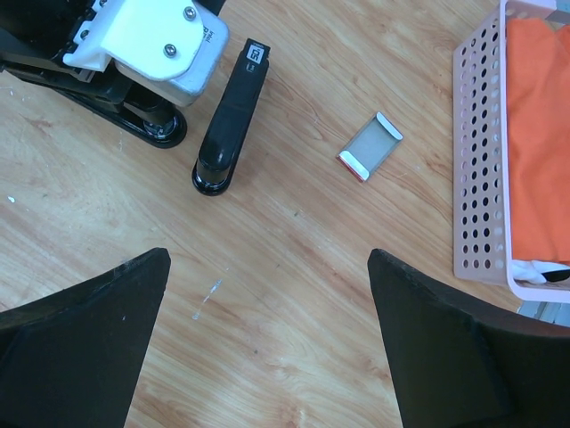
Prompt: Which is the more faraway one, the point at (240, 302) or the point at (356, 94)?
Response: point at (356, 94)

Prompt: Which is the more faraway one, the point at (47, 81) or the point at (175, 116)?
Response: point at (175, 116)

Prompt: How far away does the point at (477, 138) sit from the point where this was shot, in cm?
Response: 35.0

